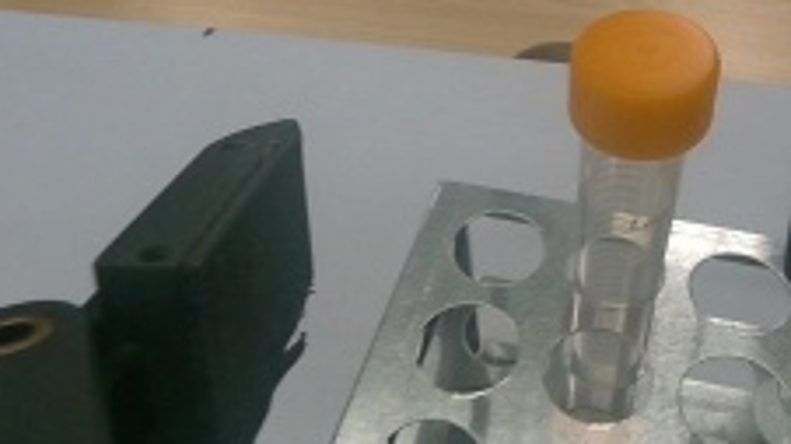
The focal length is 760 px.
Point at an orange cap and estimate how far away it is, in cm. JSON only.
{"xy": [642, 61], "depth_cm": 10.4}
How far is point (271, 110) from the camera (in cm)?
29.4
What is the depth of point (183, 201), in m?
0.082
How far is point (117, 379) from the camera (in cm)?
7.1
